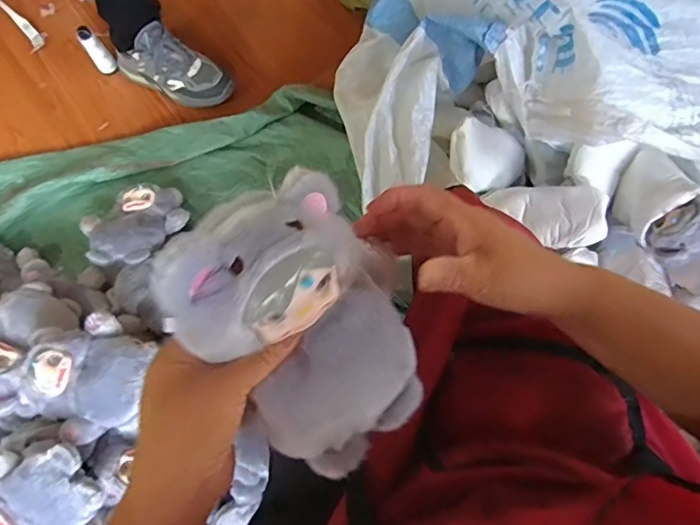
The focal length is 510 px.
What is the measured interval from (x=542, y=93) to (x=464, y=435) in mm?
521

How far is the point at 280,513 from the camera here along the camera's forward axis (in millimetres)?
436

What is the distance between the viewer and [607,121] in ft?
2.151

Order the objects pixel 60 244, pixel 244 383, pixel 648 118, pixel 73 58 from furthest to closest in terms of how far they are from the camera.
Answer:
pixel 73 58, pixel 60 244, pixel 648 118, pixel 244 383

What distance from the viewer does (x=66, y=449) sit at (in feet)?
2.181

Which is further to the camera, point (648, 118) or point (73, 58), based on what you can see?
point (73, 58)

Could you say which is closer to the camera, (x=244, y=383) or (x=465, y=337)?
(x=244, y=383)

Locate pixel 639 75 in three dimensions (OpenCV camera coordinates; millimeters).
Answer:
(397, -256, 684)

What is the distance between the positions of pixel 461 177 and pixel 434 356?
39.3cm

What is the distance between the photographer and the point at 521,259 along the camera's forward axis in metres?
0.335

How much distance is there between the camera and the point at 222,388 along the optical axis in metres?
0.305

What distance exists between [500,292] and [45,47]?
1175 mm

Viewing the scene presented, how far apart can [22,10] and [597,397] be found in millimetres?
1350

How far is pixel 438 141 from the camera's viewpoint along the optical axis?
0.810 meters

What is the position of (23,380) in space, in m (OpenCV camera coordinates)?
(-0.452, 0.163, 0.712)

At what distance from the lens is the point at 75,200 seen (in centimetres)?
99.0

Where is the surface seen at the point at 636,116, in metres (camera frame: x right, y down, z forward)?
(0.379, -0.193, 0.662)

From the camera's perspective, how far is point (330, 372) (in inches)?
12.69

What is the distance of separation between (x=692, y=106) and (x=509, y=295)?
1.860 feet

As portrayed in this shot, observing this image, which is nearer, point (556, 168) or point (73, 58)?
point (556, 168)

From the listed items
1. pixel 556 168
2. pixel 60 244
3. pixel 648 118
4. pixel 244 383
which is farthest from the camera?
pixel 60 244

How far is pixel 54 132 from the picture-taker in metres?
1.070

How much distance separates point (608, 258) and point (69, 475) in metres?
0.794
